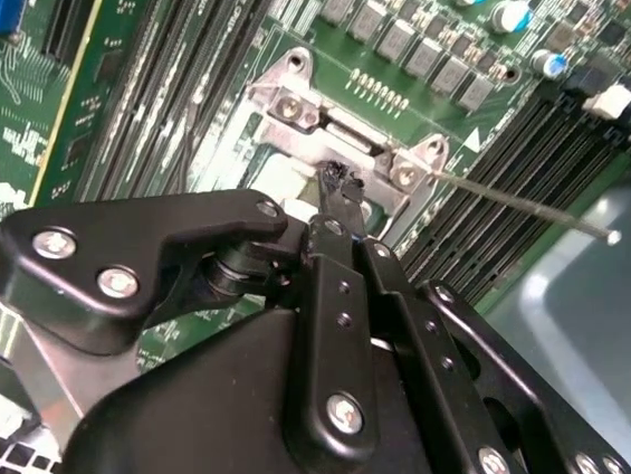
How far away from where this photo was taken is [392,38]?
5.15 inches

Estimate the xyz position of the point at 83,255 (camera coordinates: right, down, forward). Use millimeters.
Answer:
(-37, 3, 69)

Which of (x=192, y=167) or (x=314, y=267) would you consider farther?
(x=192, y=167)

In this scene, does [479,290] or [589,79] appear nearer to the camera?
[589,79]

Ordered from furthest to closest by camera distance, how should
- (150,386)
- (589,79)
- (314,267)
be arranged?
(589,79)
(314,267)
(150,386)

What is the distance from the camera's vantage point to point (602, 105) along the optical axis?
129 mm

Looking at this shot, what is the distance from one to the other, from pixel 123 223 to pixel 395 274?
71mm

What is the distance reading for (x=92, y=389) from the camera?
63 millimetres

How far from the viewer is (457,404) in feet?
0.257

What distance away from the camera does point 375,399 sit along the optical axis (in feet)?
0.232

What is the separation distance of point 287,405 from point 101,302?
0.032 meters

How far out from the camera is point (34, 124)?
0.150 m

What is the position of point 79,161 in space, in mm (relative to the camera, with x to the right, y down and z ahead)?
(-80, -26, 145)

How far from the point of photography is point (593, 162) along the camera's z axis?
0.155 meters

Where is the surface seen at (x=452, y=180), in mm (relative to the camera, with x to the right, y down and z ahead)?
(49, -20, 158)

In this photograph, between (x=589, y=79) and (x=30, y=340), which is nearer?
(x=30, y=340)

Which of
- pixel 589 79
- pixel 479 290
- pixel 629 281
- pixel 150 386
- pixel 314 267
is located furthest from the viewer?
pixel 479 290

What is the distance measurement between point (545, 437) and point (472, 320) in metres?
0.033

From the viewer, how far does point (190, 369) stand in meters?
0.066

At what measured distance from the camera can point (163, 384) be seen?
61mm

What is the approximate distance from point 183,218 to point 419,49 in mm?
89

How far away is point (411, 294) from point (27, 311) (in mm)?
85

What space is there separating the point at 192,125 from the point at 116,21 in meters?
0.041
